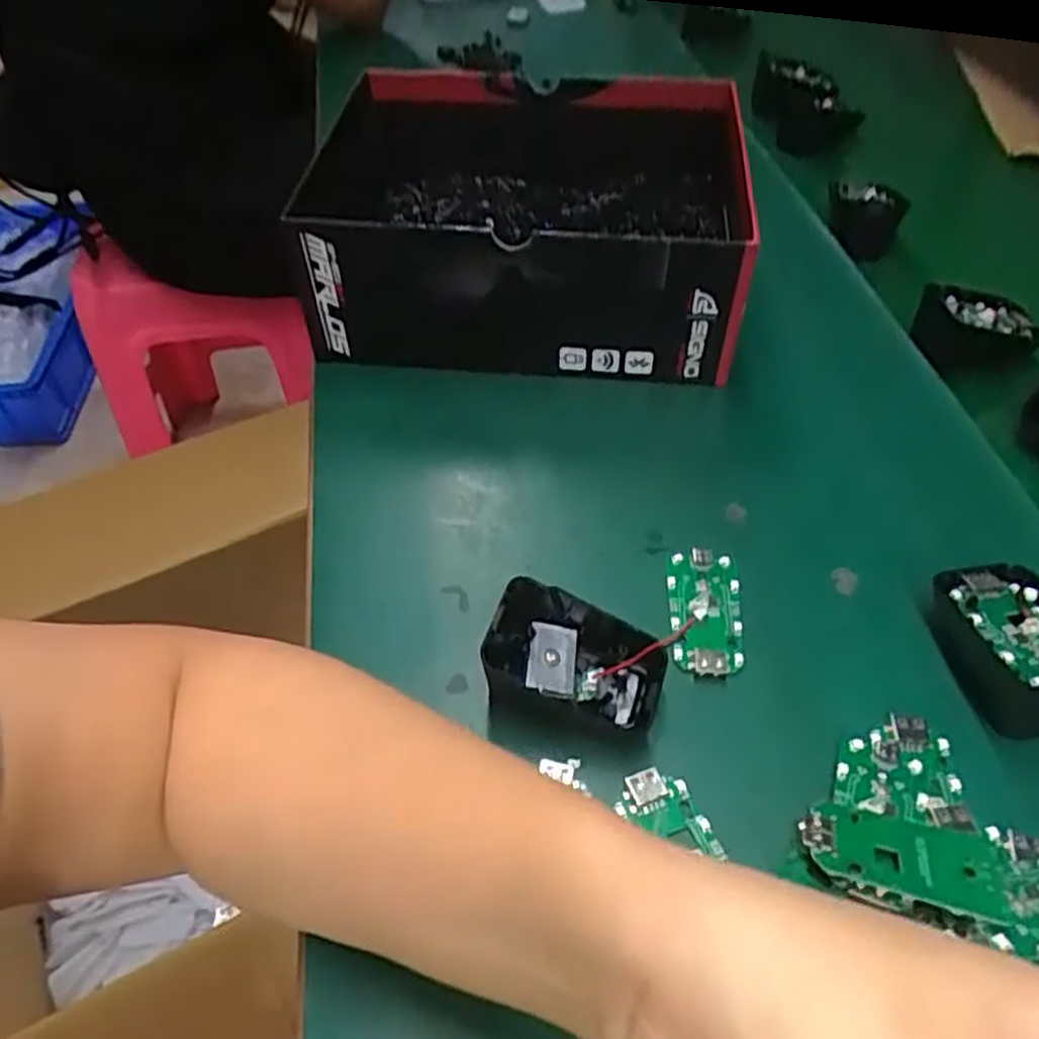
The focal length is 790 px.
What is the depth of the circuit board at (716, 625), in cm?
34.5
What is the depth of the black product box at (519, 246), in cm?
48.1
